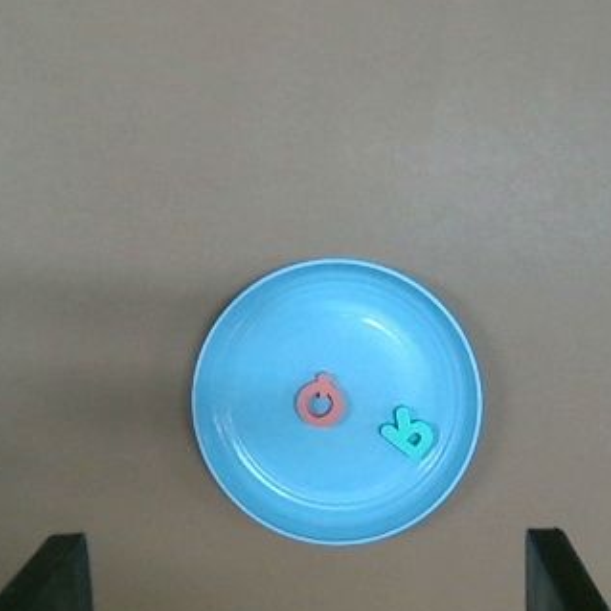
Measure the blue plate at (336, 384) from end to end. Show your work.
Real span ≈ 19.6 cm
Edge pixels: (194, 402), (481, 402)
Span in the image = 481 - 194 = 287 px
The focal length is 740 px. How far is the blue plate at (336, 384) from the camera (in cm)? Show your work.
Depth = focal length · real span / span in the image = 740 · 19.6 / 287 = 50.5 cm
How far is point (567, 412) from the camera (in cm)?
52.5
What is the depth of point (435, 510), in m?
0.529
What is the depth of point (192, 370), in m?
0.527
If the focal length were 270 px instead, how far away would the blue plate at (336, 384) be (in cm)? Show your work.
Depth = focal length · real span / span in the image = 270 · 19.6 / 287 = 18.4 cm
